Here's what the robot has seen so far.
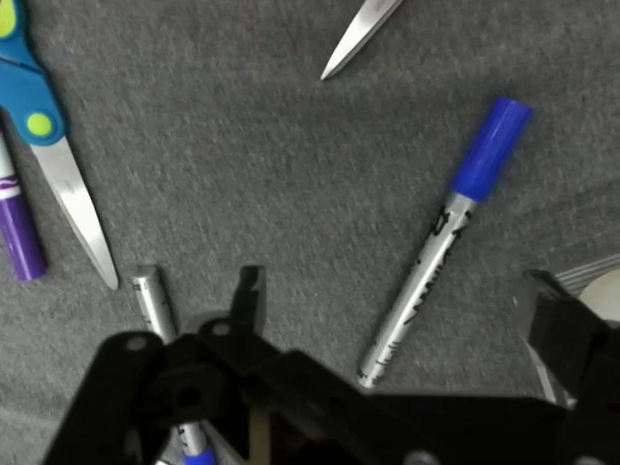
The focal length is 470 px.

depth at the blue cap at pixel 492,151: 21 cm
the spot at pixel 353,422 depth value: 8 cm
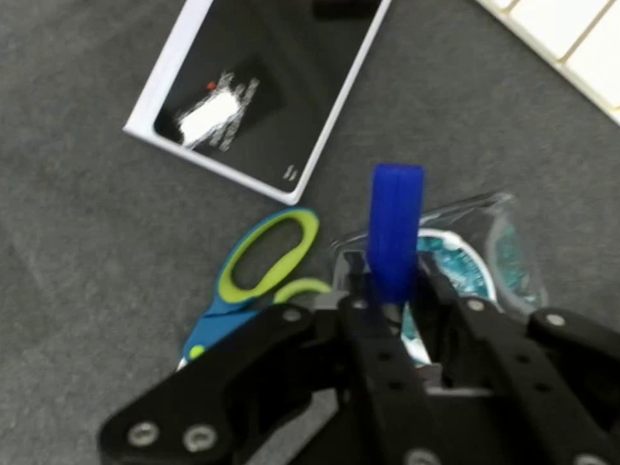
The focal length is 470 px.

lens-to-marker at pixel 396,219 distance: 16 cm
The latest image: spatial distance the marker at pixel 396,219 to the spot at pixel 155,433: 10 cm
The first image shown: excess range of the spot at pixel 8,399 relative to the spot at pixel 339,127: 8 cm
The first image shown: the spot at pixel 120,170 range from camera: 24 cm
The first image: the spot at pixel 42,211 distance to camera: 25 cm
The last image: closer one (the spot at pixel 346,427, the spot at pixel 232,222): The spot at pixel 346,427
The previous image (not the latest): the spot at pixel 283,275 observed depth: 26 cm
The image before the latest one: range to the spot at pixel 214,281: 26 cm
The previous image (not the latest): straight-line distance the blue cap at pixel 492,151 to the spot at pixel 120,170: 18 cm
